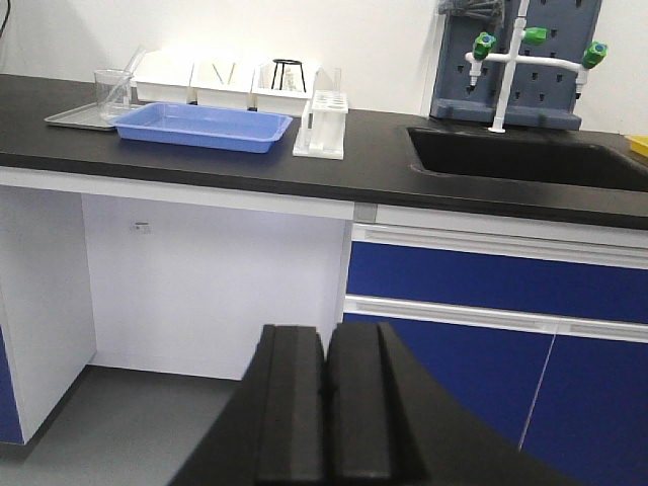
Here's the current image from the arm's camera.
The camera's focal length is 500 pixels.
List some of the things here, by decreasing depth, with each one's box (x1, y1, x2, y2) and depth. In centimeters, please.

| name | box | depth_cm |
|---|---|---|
| white plastic bin | [134, 50, 195, 103] | 145.2 |
| white plastic bin | [190, 58, 254, 109] | 136.9 |
| black sink | [407, 128, 648, 192] | 131.5 |
| white plastic bin | [252, 61, 320, 116] | 129.8 |
| yellow plastic tray | [626, 136, 648, 157] | 124.1 |
| blue plastic tray | [113, 103, 293, 153] | 112.8 |
| gray flat tray | [45, 103, 115, 131] | 109.2 |
| white lab faucet | [465, 0, 608, 133] | 107.2 |
| clear beaker | [94, 69, 133, 123] | 106.1 |

